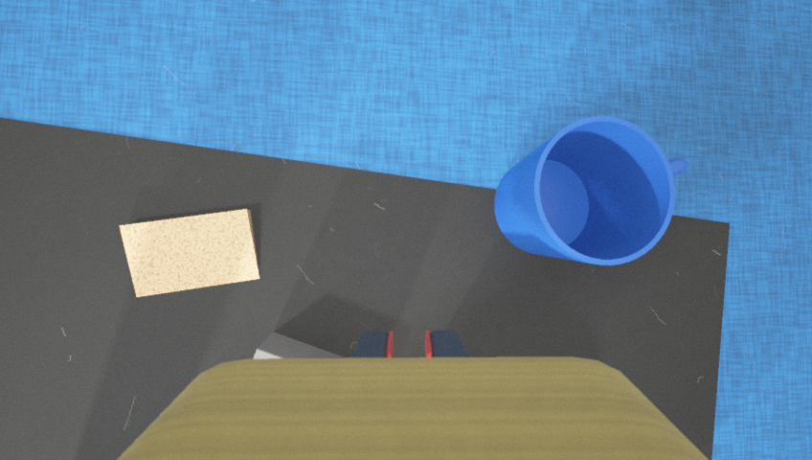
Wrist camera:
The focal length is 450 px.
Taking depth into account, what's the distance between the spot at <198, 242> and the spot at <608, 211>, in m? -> 0.29m
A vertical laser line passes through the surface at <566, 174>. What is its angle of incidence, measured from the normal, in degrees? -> 0°
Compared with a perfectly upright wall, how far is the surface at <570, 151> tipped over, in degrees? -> 4°
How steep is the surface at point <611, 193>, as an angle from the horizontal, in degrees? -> 86°
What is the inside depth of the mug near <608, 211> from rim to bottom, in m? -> 0.08m
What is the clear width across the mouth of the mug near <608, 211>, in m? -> 0.08m
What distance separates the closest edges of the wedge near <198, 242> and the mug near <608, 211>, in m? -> 0.18m
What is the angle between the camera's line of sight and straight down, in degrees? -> 8°
